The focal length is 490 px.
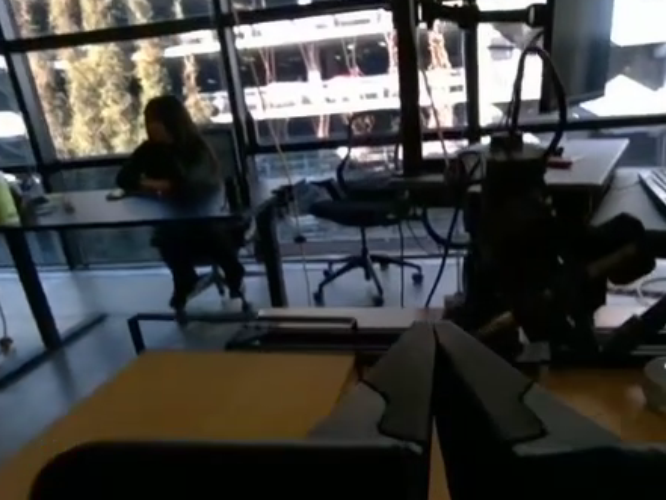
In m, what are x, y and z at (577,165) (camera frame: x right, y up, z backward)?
(0.539, 0.187, -1.030)

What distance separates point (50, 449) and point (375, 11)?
3.06 meters

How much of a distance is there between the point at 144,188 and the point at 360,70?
4.800 ft

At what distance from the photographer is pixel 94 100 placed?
136.29 inches

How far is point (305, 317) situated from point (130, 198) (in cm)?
198.6

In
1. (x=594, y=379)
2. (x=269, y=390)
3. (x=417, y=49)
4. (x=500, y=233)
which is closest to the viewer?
(x=269, y=390)

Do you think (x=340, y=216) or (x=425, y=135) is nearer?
(x=425, y=135)

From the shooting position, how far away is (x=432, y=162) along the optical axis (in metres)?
1.14

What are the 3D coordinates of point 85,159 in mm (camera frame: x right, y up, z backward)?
(-1724, 633, -3612)

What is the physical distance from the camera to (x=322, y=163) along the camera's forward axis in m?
3.32

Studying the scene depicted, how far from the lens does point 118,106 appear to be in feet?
11.30

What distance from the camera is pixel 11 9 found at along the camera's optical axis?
11.082 feet

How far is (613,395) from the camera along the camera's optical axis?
20.55 inches

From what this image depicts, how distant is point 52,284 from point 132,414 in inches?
154.73

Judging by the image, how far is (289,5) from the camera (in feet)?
9.92

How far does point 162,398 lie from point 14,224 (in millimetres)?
2237

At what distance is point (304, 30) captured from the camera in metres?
3.06

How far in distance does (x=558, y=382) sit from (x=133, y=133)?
3.47 metres

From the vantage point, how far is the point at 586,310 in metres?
0.39

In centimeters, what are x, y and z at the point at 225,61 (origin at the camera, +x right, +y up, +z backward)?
(-67.5, 120.3, -321.0)

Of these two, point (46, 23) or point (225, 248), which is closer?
point (225, 248)

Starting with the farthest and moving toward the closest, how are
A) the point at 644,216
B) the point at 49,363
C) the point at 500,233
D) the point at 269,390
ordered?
the point at 49,363, the point at 644,216, the point at 500,233, the point at 269,390

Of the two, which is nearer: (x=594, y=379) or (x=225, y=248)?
(x=594, y=379)
